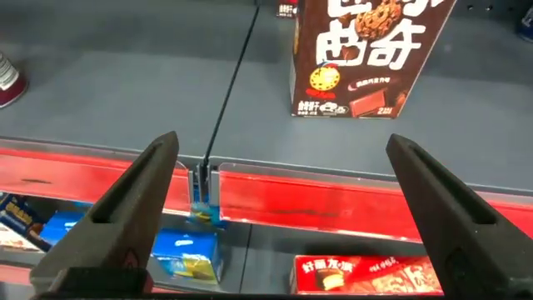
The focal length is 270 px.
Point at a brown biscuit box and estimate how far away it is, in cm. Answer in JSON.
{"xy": [365, 40], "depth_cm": 18.5}
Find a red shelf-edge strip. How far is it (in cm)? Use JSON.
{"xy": [354, 209], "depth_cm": 19.5}
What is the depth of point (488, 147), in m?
0.21
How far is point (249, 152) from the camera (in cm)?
20.8
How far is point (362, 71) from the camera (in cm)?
20.1
